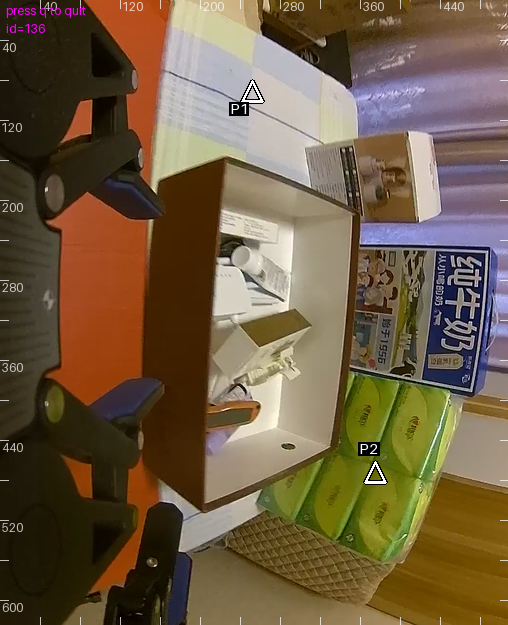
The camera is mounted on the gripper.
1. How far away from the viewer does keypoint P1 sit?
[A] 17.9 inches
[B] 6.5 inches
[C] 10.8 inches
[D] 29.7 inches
A
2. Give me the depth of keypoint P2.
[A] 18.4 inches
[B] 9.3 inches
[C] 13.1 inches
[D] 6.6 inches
A
